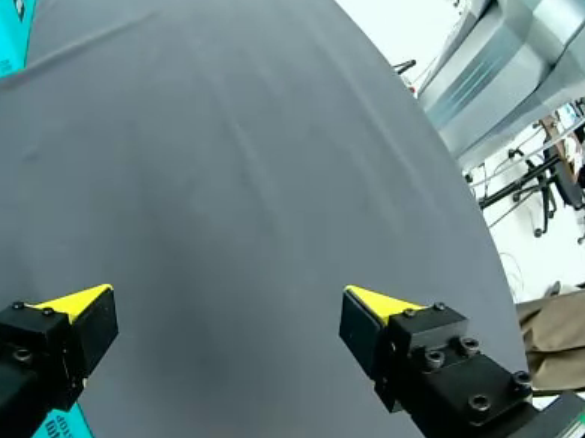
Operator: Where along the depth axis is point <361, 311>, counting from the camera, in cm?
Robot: I'd estimate 10.3 cm.
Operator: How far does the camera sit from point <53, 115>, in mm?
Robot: Maybe 317 mm.
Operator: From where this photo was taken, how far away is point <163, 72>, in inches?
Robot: Roughly 15.5 in from the viewpoint.
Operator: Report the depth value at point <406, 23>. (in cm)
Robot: It's about 215.2 cm away.
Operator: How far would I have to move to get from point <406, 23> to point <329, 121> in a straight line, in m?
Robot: Around 2.413 m, point to point.
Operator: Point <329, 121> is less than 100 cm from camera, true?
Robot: yes
